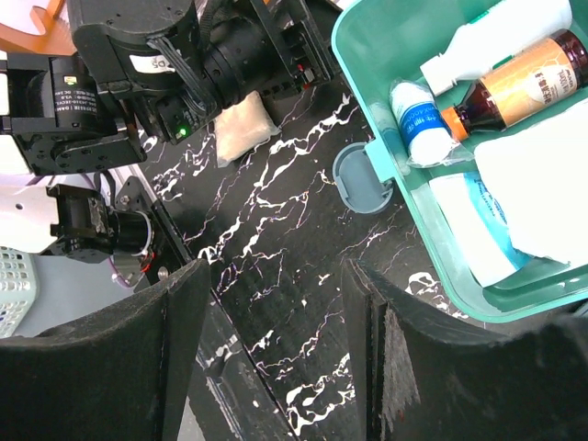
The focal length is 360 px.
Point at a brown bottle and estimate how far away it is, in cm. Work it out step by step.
Location: (549, 71)
Endpoints: (503, 64), (532, 114)
Size in pixels = sqrt((532 - 503)**2 + (114 - 64)**2) = 58 px
Real size ~ 4.2 cm
Distance from the camera = focal length * real size / size in pixels = 360 * 4.2 / 58 = 26.1 cm
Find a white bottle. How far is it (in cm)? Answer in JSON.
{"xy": [513, 25], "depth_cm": 25.7}
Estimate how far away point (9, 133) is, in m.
0.229
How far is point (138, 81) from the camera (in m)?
0.230
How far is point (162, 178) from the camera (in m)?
0.529
